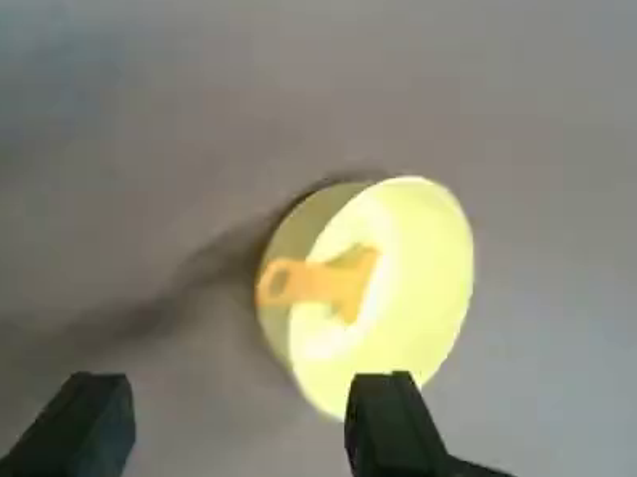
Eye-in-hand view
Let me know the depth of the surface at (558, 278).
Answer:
48.2 cm
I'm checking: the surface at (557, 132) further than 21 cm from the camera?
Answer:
yep
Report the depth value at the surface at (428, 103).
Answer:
34.9 cm
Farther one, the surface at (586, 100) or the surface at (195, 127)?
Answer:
the surface at (586, 100)
